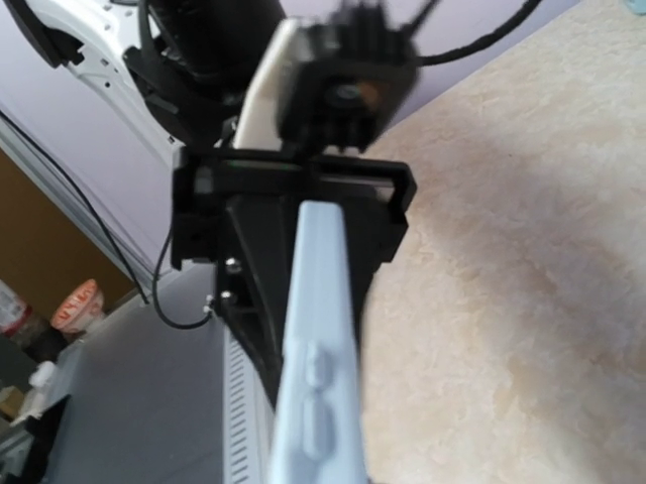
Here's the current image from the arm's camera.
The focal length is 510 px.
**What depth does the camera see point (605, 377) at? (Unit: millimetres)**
294 mm

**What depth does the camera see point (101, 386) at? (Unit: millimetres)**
700 mm

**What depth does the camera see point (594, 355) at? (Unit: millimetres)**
310 mm

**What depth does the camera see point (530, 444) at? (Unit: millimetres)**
294 mm

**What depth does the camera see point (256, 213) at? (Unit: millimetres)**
181 mm

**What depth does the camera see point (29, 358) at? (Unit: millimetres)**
894 mm

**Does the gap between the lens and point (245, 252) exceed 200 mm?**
no

